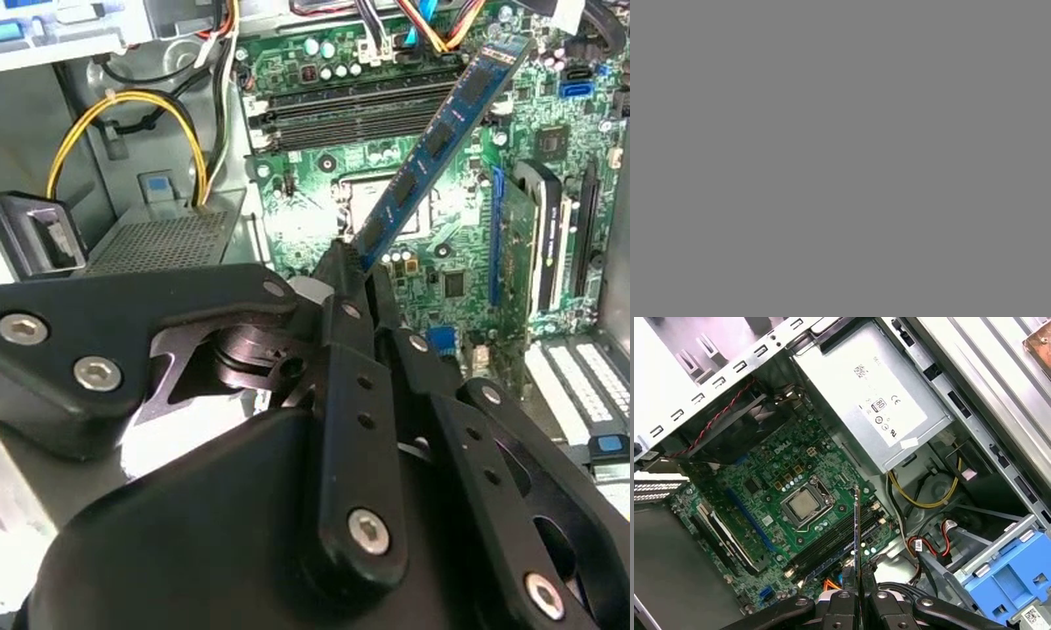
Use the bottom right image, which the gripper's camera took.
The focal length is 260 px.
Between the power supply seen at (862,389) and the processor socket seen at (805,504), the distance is 0.191 meters.
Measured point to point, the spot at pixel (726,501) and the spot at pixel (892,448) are 0.230 meters apart.
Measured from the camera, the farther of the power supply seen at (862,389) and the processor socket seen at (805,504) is the processor socket.
